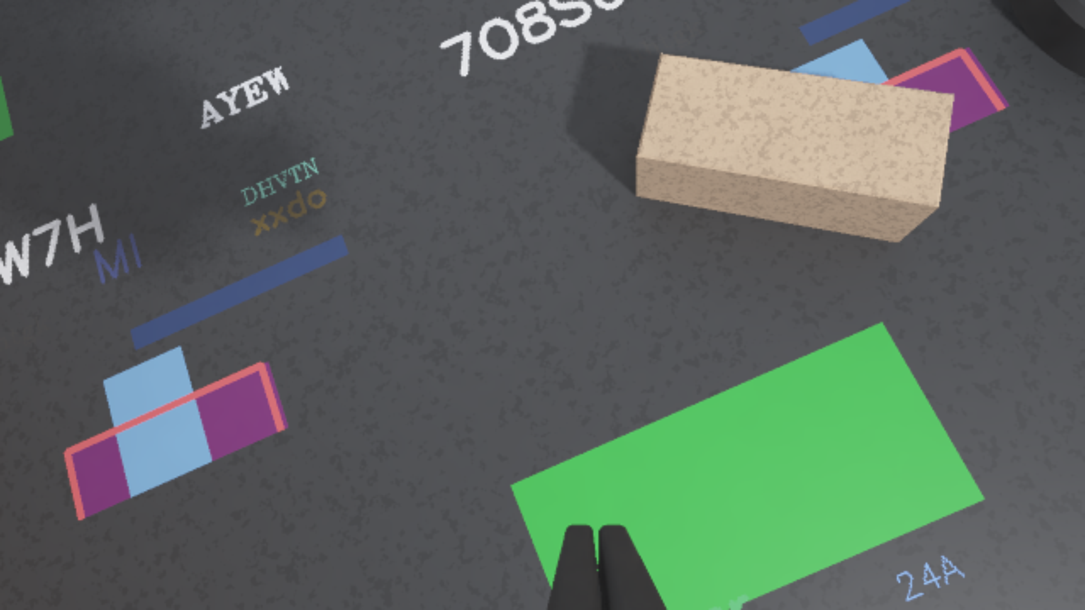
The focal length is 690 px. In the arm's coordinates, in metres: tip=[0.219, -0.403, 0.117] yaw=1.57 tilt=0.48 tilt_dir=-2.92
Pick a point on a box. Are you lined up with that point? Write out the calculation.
Box: pixel (794, 146)
Where the gripper would land: (618, 504)
Error right in the picture ~ 0.057 m
Error up in the picture ~ 0.104 m
Picture right, in the arm's axes = (cos(yaw), sin(yaw)) = (cos(1.57), sin(1.57)) = (0.001, 1.000)
Picture up, in the arm's axes = (-sin(yaw), cos(yaw)) = (-1.000, 0.001)
Move = error right * picture right + error up * picture up = 0.057 * (0.001, 1.000) + 0.104 * (-1.000, 0.001) = (-0.104, 0.057) m
Target = tip + move = (0.219, -0.403) + (-0.104, 0.057) = (0.115, -0.346) m
Distance to move = sqrt((-0.104)**2 + 0.057**2) = 0.119 m
Lined up (within 0.02 m)? 0.119 >= 0.02, so no
